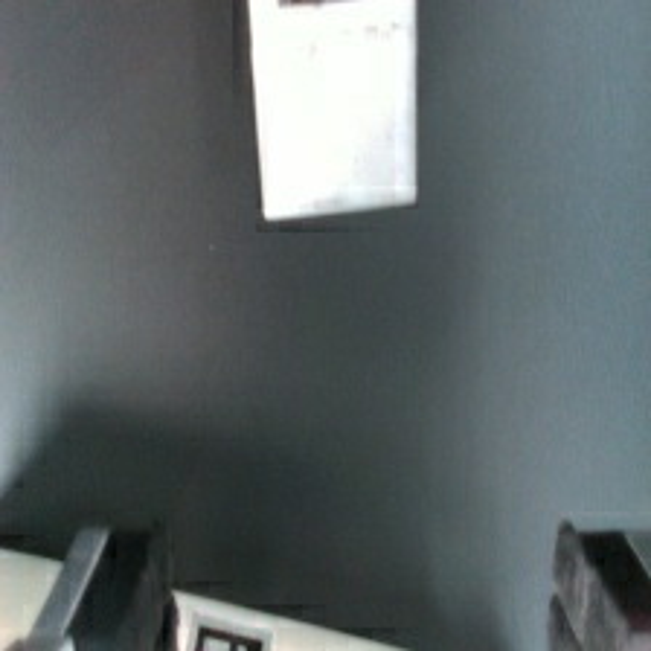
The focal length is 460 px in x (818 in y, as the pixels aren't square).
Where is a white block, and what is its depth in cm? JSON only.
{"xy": [335, 111], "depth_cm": 8.8}
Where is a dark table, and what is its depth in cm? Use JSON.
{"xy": [437, 379], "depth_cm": 13.3}
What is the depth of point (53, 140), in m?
0.116
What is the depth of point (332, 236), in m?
0.123
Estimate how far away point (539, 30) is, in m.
0.114
